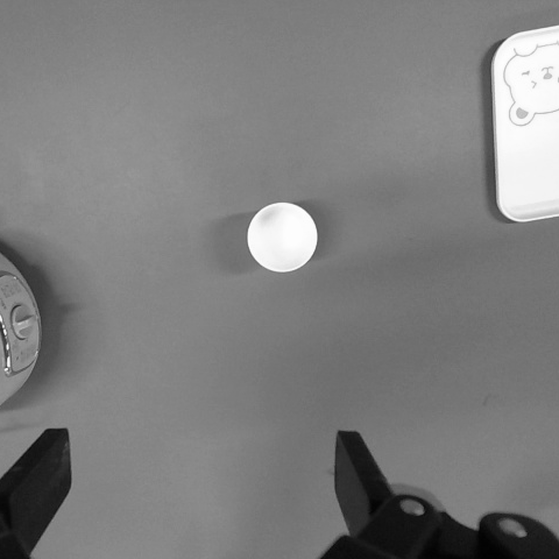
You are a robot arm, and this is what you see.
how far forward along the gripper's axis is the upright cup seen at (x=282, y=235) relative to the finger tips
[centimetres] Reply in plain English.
36.7 cm from the fingertips.
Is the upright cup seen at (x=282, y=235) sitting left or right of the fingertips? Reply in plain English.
That's right.
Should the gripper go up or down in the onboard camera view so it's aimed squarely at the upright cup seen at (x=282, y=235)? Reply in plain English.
Move up in the image.
